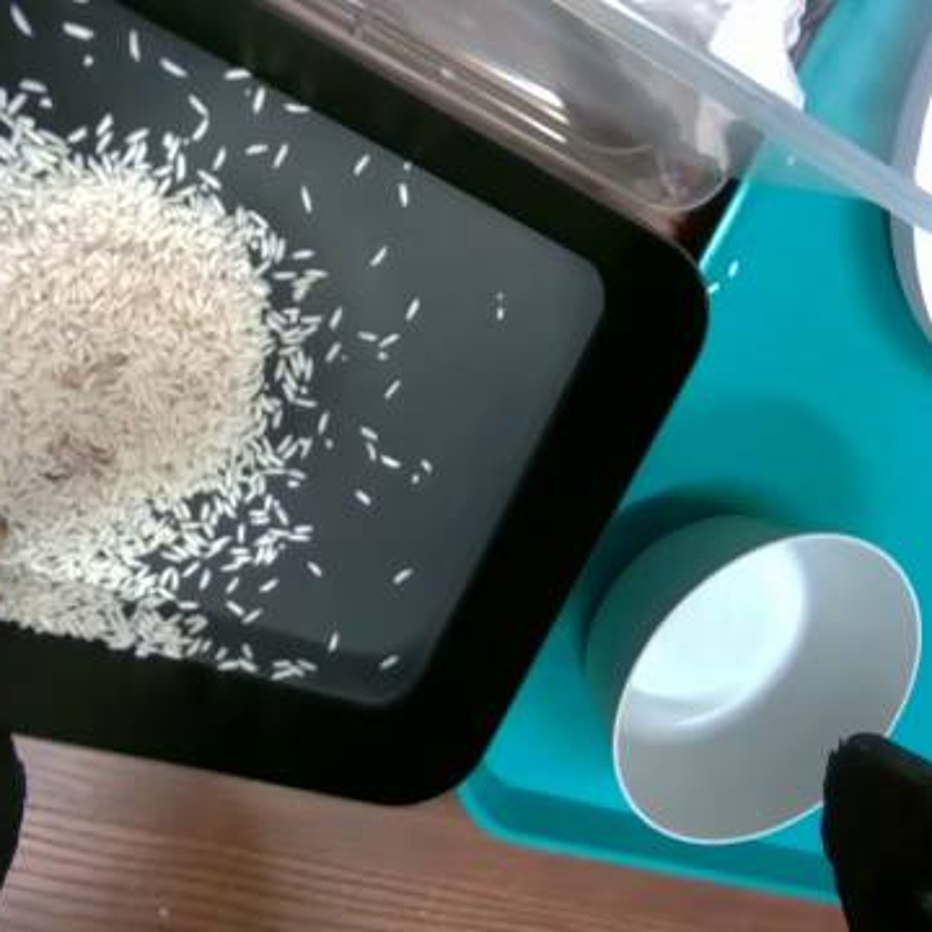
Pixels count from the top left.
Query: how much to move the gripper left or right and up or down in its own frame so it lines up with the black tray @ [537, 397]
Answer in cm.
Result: Right 3.6 cm and down 2.7 cm
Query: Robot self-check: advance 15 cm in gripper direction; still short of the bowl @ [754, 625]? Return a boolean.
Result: True
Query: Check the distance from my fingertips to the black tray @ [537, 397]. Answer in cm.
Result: About 18.9 cm
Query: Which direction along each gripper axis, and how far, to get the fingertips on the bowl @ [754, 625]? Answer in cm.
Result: Right 12.7 cm, down 12.7 cm and forward 19.6 cm
